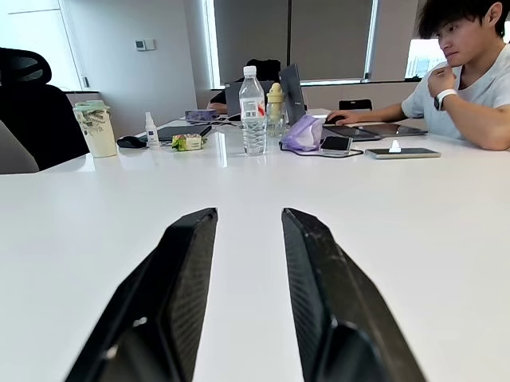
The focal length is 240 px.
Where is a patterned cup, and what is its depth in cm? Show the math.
Pixel: (96, 126)
Opposite edges: (89, 101), (100, 156)
Apparent size = √((100 − 89)² + (156 − 101)²) = 56 px
True size ≈ 14.9 cm
Depth = focal length × true size ÷ apparent size = 240 × 14.9 ÷ 56 = 63.9 cm
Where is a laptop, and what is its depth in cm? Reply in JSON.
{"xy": [291, 88], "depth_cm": 86.6}
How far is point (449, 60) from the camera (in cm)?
76.7
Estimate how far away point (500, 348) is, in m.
0.16
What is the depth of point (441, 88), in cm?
74.0
